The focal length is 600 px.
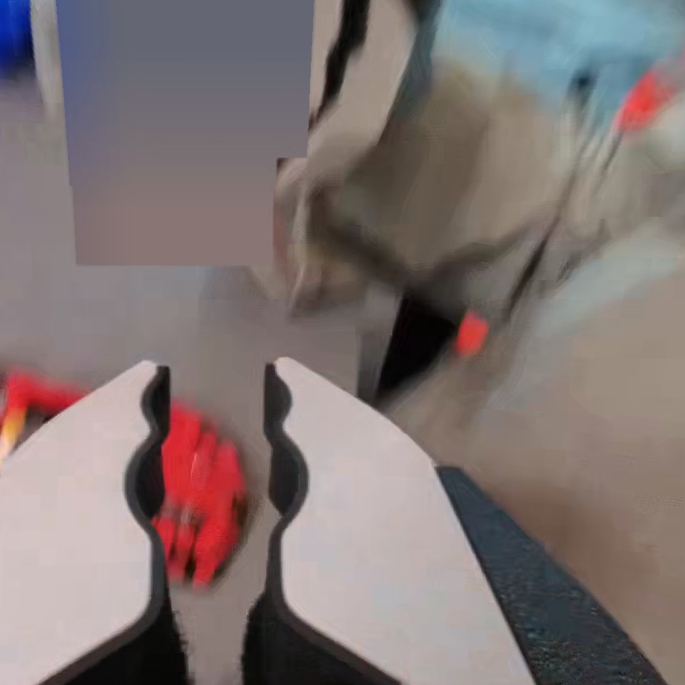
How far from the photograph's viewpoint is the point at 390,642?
6.8 centimetres

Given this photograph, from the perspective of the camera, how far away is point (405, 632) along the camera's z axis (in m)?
0.069

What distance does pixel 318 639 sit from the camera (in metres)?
0.066

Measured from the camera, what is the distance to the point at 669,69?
98.1 cm

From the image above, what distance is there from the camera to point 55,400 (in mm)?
226

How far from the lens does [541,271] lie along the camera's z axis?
1.135 feet

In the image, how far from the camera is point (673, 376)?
235mm

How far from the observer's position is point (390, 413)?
0.333 meters

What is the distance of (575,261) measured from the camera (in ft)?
1.109
